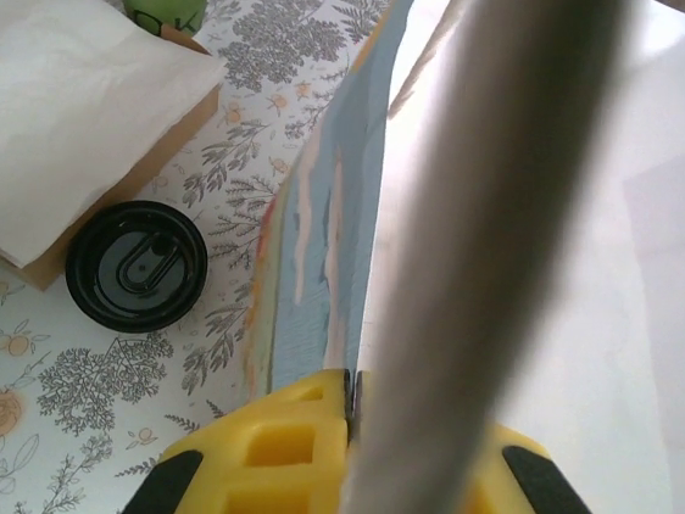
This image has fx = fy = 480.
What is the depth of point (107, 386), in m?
0.318
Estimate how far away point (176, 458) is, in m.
0.063
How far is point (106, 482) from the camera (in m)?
0.297
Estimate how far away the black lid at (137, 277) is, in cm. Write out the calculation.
Actual span ≈ 9.0 cm
Edge pixels: (137, 201), (137, 331)
Span in the image = 331 − 201 = 130 px
Distance from the camera = focal length × actual span ÷ span in the image = 480 × 9.0 ÷ 130 = 33.2 cm
